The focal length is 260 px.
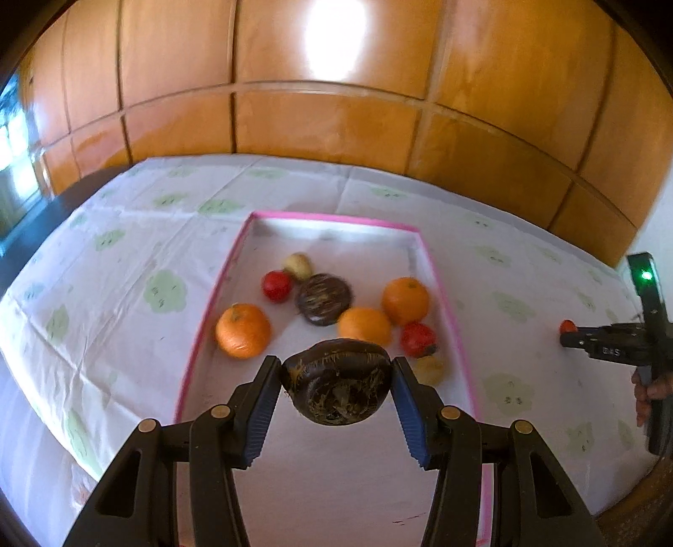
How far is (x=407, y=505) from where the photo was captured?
119 millimetres

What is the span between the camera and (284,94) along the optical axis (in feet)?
1.246

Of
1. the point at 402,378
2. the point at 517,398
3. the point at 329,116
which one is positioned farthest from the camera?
the point at 329,116

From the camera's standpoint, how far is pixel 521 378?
19.4 centimetres

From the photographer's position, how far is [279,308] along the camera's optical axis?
0.212 meters

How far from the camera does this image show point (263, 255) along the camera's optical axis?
0.254 metres

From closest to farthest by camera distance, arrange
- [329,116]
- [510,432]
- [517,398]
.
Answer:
[510,432] → [517,398] → [329,116]

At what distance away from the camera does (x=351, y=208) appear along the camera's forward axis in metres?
0.341

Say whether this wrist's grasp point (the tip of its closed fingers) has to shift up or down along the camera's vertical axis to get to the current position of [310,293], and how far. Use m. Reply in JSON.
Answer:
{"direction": "up", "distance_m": 0.035}

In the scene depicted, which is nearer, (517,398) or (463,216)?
(517,398)

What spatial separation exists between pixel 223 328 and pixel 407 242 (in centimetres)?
21.3

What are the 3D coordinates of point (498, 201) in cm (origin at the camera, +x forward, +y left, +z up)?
(45.4, -35.6, 19.9)

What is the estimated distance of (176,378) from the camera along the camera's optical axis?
0.162 meters

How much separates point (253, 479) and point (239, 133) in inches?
22.84

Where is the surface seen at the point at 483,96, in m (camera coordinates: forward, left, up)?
(0.306, -0.272, 0.358)

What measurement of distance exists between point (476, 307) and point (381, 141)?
0.361 meters

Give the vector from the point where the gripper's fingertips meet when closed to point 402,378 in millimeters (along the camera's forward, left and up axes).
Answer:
(-35, -27, 1)

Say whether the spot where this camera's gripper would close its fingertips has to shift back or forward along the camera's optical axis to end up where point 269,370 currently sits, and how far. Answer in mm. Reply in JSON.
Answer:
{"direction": "back", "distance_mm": 29}

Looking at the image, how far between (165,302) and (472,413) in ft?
0.883

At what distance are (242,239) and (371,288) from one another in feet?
0.436

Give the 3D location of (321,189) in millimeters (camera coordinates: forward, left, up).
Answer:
(372, 19, 159)

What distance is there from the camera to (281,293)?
20.6 cm

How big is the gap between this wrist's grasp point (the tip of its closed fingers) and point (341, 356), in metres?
0.030

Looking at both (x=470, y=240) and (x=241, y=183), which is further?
(x=241, y=183)

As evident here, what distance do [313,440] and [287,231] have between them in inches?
8.24

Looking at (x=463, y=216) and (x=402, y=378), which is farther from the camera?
(x=463, y=216)

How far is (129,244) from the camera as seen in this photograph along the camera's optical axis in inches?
10.10
